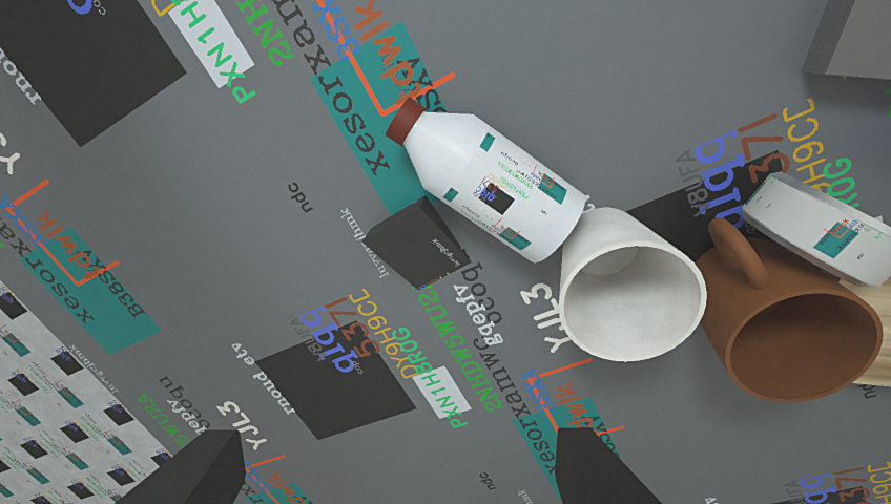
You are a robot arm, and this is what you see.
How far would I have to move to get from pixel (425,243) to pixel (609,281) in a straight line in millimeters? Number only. 147
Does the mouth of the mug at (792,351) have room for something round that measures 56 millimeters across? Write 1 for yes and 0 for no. 1
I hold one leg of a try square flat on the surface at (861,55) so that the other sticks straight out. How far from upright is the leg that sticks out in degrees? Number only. 0
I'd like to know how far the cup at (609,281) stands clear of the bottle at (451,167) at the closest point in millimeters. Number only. 9
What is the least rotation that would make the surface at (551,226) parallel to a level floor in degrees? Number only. 12
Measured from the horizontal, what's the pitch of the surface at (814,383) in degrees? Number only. 89
